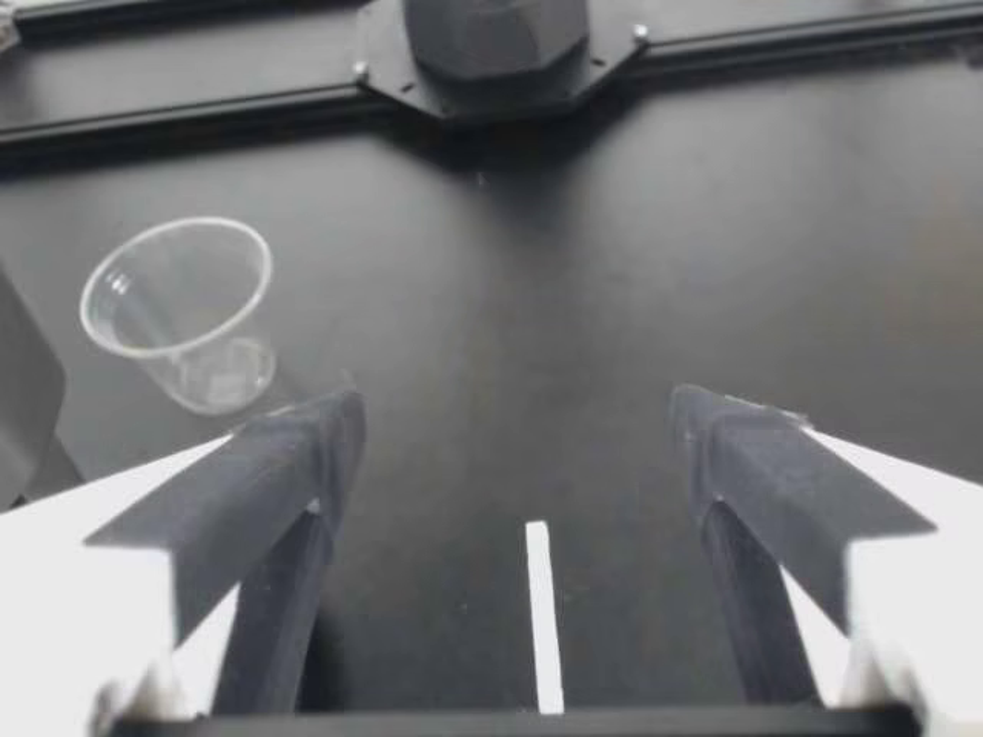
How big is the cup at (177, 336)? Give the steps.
Physical size ≈ 9.2 cm
Opposite edges: (172, 221), (180, 402)
Apparent size = √((180 - 172)² + (402 - 221)²) = 181 px
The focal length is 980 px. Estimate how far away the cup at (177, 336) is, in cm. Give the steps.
Distance = focal length · physical size / apparent size = 980 · 9.2 / 181 = 49.8 cm
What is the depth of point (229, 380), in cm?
50.7
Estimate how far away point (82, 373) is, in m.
0.538
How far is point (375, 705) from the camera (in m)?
0.394
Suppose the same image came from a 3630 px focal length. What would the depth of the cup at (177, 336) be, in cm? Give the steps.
Distance = focal length · physical size / apparent size = 3630 · 9.2 / 181 = 184.5 cm
